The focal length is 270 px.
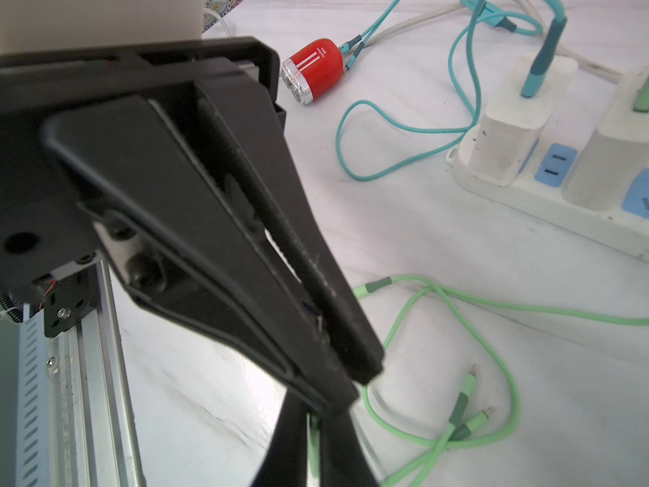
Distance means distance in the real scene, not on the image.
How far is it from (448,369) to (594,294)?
0.11m

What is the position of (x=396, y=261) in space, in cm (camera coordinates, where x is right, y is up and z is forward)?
(6.0, -1.3, 23.5)

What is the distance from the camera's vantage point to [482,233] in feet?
0.73

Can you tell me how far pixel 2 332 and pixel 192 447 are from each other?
0.33 metres

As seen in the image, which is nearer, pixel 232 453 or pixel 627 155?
pixel 627 155

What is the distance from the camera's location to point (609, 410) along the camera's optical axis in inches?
6.69

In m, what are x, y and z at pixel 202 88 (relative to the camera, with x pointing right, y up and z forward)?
(-0.029, 0.035, 0.063)

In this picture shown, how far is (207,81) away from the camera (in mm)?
65

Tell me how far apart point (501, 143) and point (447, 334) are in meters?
0.13

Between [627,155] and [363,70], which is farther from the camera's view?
[363,70]

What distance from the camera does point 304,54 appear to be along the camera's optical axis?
310mm

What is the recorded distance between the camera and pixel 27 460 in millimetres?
262

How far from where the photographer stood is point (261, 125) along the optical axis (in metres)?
0.07

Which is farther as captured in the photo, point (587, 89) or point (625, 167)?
point (587, 89)

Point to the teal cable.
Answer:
(542, 63)

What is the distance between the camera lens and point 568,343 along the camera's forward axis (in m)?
0.18

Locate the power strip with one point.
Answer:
(645, 246)

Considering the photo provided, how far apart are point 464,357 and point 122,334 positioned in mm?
326

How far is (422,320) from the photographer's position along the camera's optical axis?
0.21 metres
